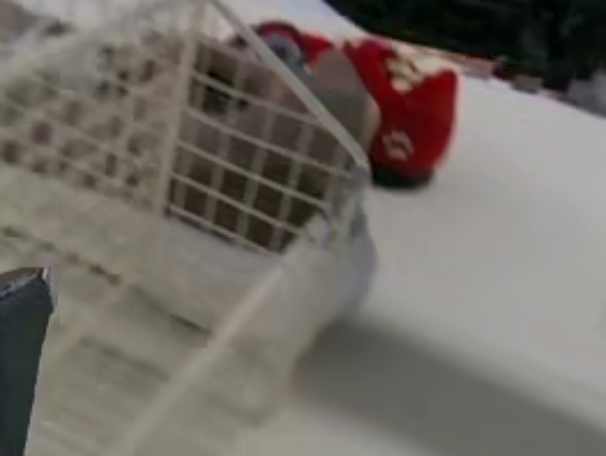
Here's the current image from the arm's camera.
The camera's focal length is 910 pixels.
camera depth of the spot at [141, 307] = 13.8 in
camera depth of the spot at [104, 335] = 13.6 in
camera depth of the spot at [480, 19] = 11.9 in
camera depth of the spot at [206, 266] = 13.7 in
camera depth of the spot at [461, 171] = 22.2 in
camera depth of the spot at [116, 335] = 13.6 in
